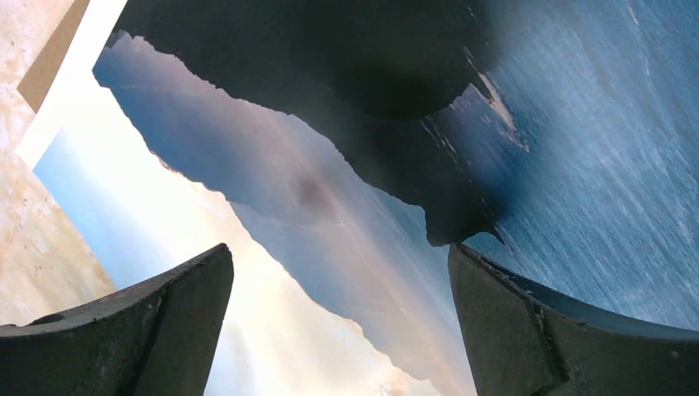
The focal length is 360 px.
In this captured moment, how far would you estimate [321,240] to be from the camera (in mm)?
176

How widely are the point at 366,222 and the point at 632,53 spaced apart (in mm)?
112

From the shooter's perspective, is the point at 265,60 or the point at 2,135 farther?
the point at 2,135

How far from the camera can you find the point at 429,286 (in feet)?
0.55

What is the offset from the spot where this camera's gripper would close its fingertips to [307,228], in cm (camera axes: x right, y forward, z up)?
(-1.7, 2.7, 0.7)

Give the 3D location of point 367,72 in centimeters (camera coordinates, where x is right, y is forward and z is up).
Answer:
(0.7, 13.9, 5.0)

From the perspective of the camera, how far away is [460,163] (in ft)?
0.46

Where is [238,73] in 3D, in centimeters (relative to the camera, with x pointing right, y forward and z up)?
(-4.9, 15.6, 5.6)

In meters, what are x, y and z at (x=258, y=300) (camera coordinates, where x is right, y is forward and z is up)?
(-0.053, 0.206, -0.058)

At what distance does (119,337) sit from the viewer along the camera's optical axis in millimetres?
73

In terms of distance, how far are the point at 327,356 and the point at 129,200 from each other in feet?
0.49

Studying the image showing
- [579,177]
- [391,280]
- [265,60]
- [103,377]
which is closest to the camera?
[103,377]

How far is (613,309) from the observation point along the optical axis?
0.14 meters

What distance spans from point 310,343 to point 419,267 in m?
0.09

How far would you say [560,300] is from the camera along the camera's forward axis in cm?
8.7

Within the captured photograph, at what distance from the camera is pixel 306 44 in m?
0.14

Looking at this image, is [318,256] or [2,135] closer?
[318,256]

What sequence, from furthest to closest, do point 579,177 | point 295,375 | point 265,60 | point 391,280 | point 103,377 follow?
point 295,375
point 391,280
point 265,60
point 579,177
point 103,377

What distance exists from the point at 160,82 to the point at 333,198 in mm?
101

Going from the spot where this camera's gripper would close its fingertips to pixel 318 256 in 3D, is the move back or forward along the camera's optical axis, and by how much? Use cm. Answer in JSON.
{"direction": "forward", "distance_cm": 3.1}

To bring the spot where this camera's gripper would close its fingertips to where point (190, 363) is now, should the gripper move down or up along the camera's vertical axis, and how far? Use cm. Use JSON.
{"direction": "down", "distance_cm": 2.8}

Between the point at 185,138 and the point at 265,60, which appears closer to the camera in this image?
the point at 265,60

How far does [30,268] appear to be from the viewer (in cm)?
28.0

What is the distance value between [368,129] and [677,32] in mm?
102

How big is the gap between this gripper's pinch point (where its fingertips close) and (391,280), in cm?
3.7

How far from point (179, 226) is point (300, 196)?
0.08 metres

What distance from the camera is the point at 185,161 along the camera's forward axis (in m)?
0.18
